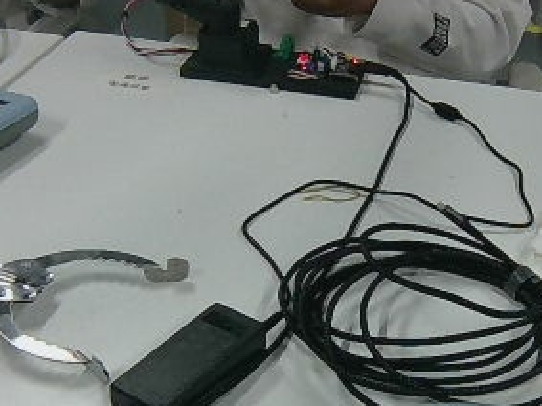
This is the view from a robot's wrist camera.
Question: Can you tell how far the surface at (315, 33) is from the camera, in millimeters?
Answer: 1306 millimeters

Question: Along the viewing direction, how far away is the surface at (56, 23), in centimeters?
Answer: 147 centimeters

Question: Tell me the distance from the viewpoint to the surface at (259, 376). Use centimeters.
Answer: 62 centimeters

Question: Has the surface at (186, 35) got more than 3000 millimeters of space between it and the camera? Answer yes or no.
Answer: no

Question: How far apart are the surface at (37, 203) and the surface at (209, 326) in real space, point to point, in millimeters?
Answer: 262 millimeters

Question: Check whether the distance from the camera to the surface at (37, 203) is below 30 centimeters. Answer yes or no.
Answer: no

